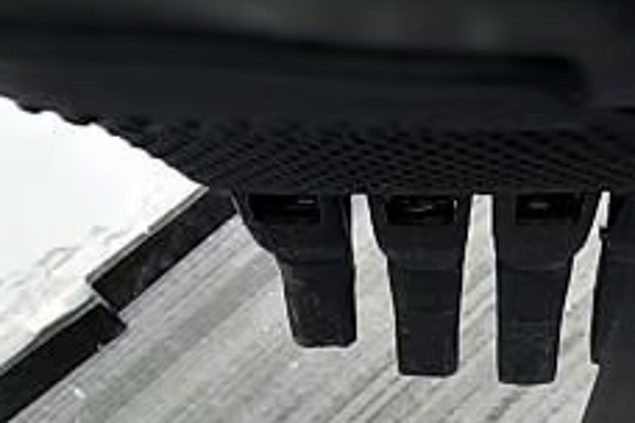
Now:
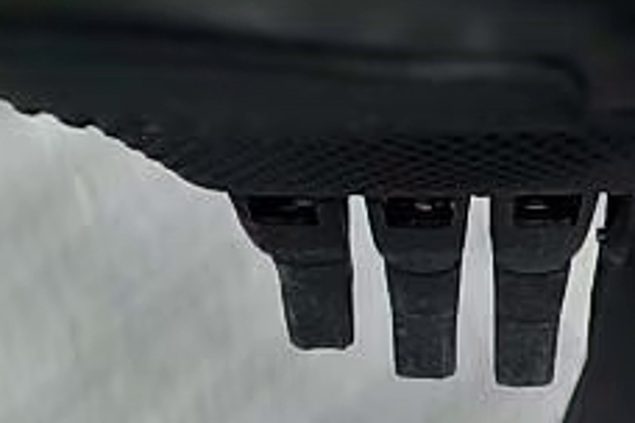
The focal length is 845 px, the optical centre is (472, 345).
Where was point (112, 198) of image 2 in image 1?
[351, 368]
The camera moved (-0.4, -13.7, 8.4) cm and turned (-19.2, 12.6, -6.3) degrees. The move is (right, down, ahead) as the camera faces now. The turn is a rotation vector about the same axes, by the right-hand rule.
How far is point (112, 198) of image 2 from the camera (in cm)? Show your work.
In image 1: (351, 368)
Lens distortion: small
Corrected for the turn = (351, 368) rotated by (19.2, -12.6, 6.3) degrees = (153, 41)
Parallax in y = 41 - 198 = -157 px
Pixels from centre = 41 - 345 = -304 px
Depth = (focal length × move down - pixels from centre × move ahead) / parallax = (845 × (-13.7) - (-304) × 8.4) / (-157) = (-11576.5 - (-2553.6)) / (-157) = -9022.9 / (-157) = 57.5 cm
